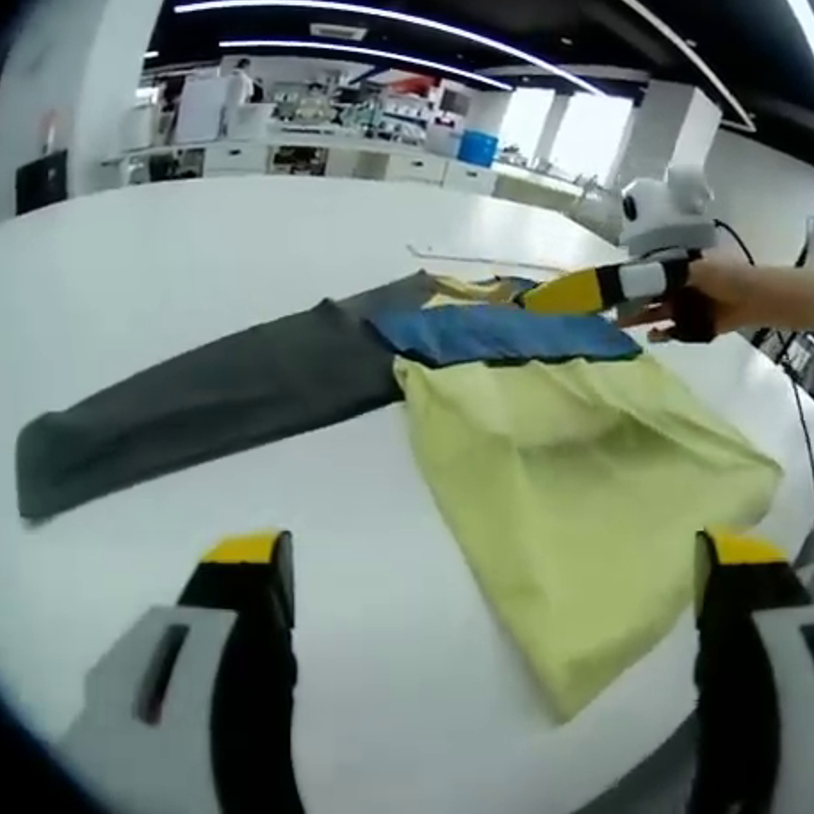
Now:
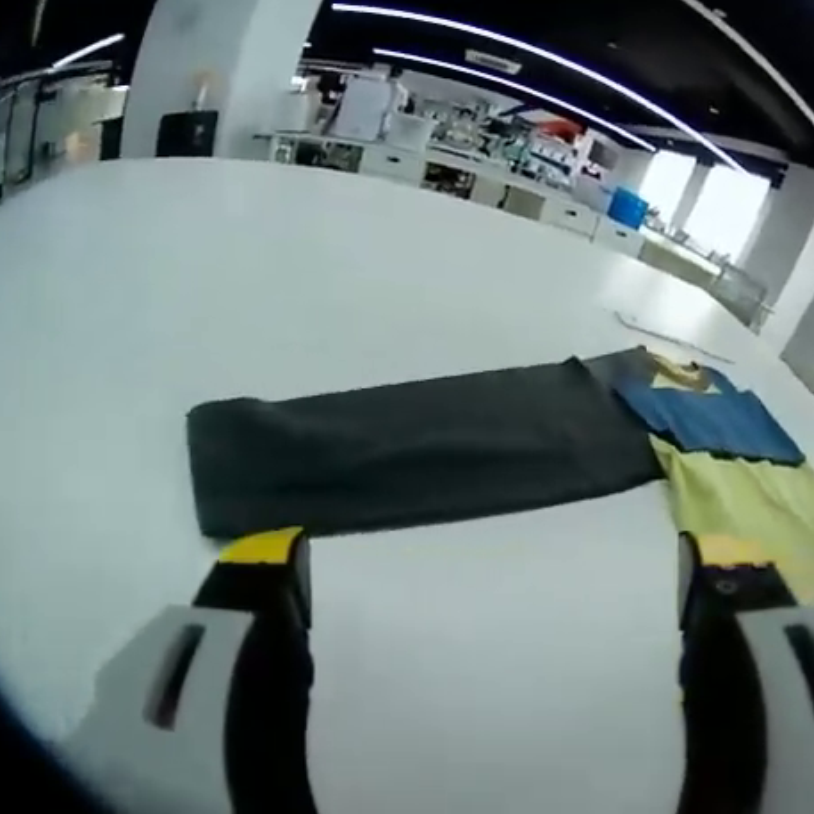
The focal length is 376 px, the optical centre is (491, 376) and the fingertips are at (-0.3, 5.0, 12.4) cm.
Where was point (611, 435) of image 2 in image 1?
[342, 365]
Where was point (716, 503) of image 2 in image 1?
[463, 412]
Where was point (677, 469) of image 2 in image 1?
[416, 385]
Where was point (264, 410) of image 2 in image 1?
[62, 416]
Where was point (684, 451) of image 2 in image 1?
[437, 366]
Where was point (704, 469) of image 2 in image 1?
[463, 380]
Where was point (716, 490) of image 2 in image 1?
[464, 400]
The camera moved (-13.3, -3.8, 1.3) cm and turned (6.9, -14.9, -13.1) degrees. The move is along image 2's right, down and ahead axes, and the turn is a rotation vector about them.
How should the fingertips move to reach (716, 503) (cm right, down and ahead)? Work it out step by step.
Same point in image 1: (463, 412)
Lens distortion: too large to triangulate
Depth by eye ~ 24.4 cm
Right of the camera ~ 17.7 cm
Down from the camera ~ 9.9 cm
Offset = (right, down, depth) - fingertips = (17.7, 9.9, 24.4) - (-0.3, 5.0, 12.4) = (18.0, 4.9, 12.0) cm
If I closed now, would that point be between the fingertips? no
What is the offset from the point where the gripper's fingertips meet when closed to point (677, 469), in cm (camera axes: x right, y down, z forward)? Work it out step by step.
Same point in image 1: (416, 385)
Lens distortion: too large to triangulate
Depth by eye ~ 26.4 cm
Right of the camera ~ 14.7 cm
Down from the camera ~ 7.3 cm
Offset = (right, down, depth) - fingertips = (14.7, 7.3, 26.4) - (-0.3, 5.0, 12.4) = (15.0, 2.3, 14.0) cm
If I closed now, would that point be between the fingertips? no
